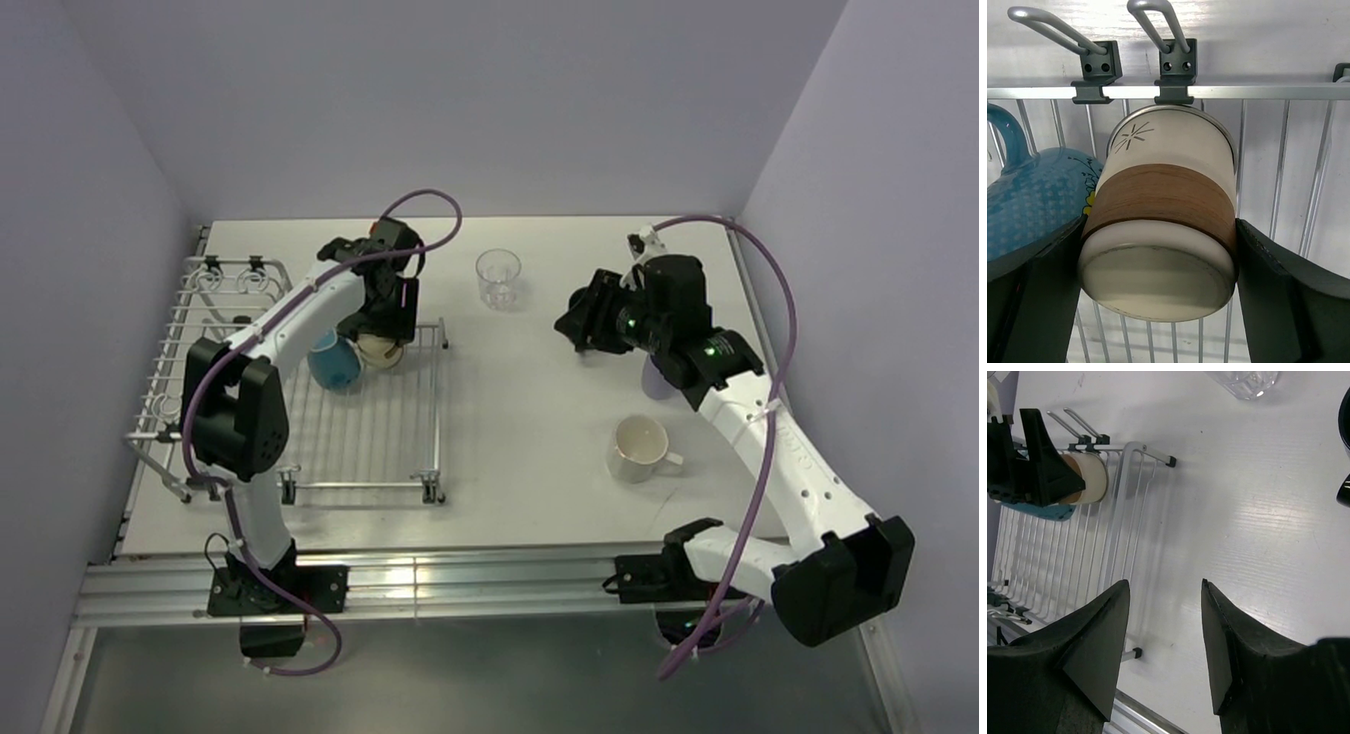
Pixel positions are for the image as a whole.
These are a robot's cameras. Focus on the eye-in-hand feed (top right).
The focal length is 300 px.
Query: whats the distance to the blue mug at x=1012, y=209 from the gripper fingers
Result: 7.2cm
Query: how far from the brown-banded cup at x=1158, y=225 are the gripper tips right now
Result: 4.5cm
